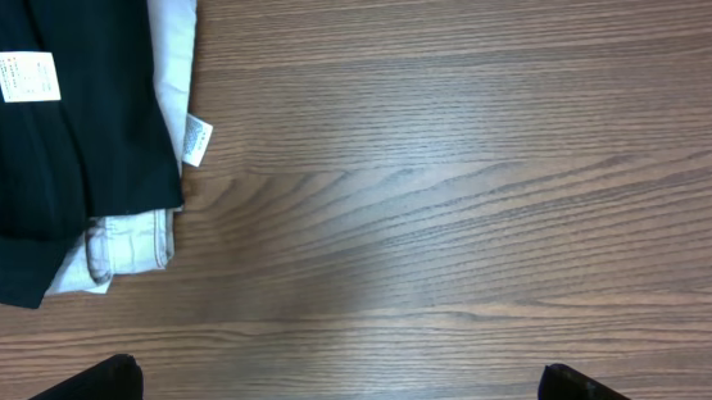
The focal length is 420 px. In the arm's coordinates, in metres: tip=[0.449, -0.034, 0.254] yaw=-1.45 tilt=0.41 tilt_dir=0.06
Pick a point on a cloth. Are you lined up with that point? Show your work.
Cloth: pixel (126, 244)
Going straight down, the gripper lands at: (333, 258)
Error right in the picture ≈ -0.144 m
Error up in the picture ≈ 0.015 m
Picture right, in the arm's axes = (cos(yaw), sin(yaw)) = (cos(-1.45), sin(-1.45)) = (0.121, -0.993)
Picture up, in the arm's axes = (-sin(yaw), cos(yaw)) = (0.993, 0.121)
Move = error right · picture right + error up · picture up = -0.144 · (0.121, -0.993) + 0.015 · (0.993, 0.121) = (-0.003, 0.145) m
Target = tip + move = (0.449, -0.034) + (-0.003, 0.145) = (0.446, 0.111) m
Distance to move = √((-0.003)² + 0.145²) = 0.145 m
Lined up (within 0.02 m)? 0.145 ≥ 0.02, so no
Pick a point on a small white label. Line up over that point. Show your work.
Small white label: pixel (26, 68)
Going straight down, the gripper lands at: (333, 258)
Error right in the picture ≈ -0.171 m
Error up in the picture ≈ 0.117 m
Picture right, in the arm's axes = (cos(yaw), sin(yaw)) = (cos(-1.45), sin(-1.45)) = (0.121, -0.993)
Picture up, in the arm's axes = (-sin(yaw), cos(yaw)) = (0.993, 0.121)
Move = error right · picture right + error up · picture up = -0.171 · (0.121, -0.993) + 0.117 · (0.993, 0.121) = (0.095, 0.184) m
Target = tip + move = (0.449, -0.034) + (0.095, 0.184) = (0.544, 0.150) m
Distance to move = √(0.095² + 0.184²) = 0.207 m
Lined up before the move (within 0.02 m)? 0.207 ≥ 0.02, so no
